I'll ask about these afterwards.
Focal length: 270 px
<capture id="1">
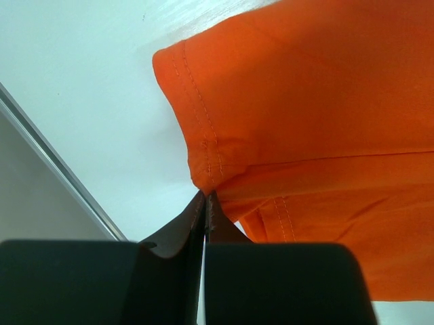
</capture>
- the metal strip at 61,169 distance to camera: 23 centimetres
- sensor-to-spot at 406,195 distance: 15 centimetres
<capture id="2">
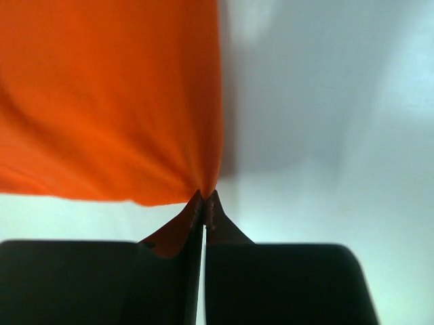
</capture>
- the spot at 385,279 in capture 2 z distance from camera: 17 centimetres
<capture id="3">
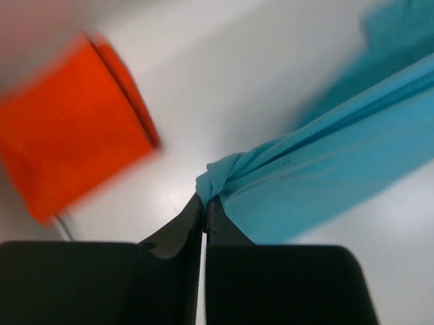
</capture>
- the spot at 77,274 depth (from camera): 3 centimetres
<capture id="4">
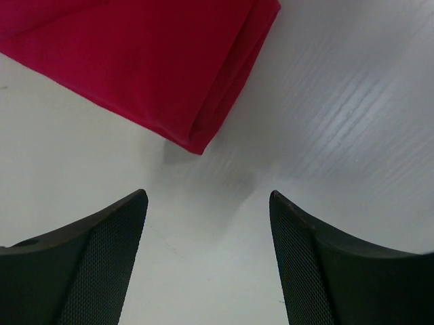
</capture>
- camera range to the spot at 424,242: 17 centimetres
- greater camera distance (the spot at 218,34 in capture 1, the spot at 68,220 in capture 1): the spot at 68,220 in capture 1
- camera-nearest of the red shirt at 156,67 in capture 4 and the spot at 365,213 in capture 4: the red shirt at 156,67 in capture 4
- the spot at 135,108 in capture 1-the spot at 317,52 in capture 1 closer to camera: the spot at 317,52 in capture 1
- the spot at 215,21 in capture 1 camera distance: 13 centimetres
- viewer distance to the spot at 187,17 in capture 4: 12 centimetres
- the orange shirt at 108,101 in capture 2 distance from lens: 14 centimetres
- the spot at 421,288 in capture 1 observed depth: 18 centimetres
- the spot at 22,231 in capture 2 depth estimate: 26 centimetres
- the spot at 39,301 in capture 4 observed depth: 6 centimetres
